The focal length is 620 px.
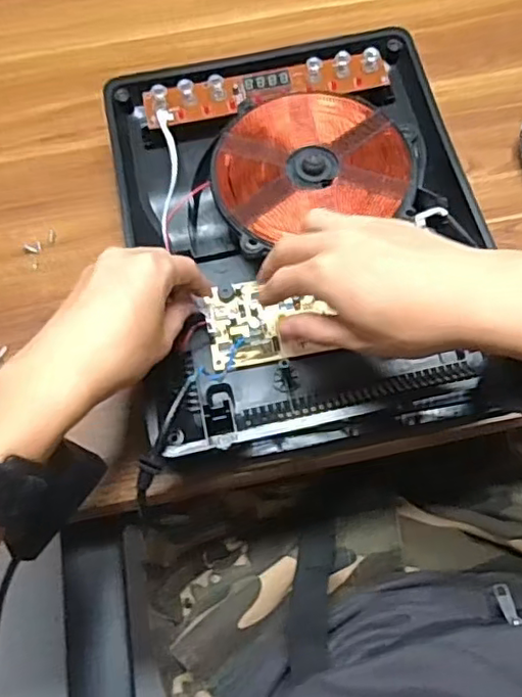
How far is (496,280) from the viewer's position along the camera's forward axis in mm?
303

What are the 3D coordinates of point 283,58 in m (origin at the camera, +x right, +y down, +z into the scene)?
(0.021, -0.245, 0.537)

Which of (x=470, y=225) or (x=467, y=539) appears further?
(x=467, y=539)

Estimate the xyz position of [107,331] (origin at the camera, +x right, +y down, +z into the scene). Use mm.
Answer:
(-85, -9, 358)

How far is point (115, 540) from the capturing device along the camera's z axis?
54.3 cm

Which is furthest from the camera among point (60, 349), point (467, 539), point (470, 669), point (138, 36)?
point (138, 36)

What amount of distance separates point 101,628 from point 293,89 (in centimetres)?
47.9

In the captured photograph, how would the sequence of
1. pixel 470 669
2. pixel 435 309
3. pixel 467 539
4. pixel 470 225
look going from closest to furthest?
1. pixel 435 309
2. pixel 470 669
3. pixel 470 225
4. pixel 467 539

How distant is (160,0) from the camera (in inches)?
26.86

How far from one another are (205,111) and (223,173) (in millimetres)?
81

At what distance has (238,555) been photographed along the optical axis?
0.596m

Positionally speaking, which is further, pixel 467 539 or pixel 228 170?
pixel 467 539

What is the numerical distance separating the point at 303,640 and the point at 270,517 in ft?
0.445

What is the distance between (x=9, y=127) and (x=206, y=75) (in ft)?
0.683

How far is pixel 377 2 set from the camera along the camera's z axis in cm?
65.5

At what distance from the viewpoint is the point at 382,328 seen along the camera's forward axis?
32.7 centimetres

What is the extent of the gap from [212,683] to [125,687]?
0.276 ft

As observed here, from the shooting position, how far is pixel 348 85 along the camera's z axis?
53.7 centimetres

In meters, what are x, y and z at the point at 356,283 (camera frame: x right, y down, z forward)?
(0.052, -0.034, 0.334)

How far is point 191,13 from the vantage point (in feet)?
2.206

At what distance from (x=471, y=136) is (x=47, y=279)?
1.323 feet

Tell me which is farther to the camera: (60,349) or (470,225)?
(470,225)

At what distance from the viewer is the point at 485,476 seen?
584 millimetres
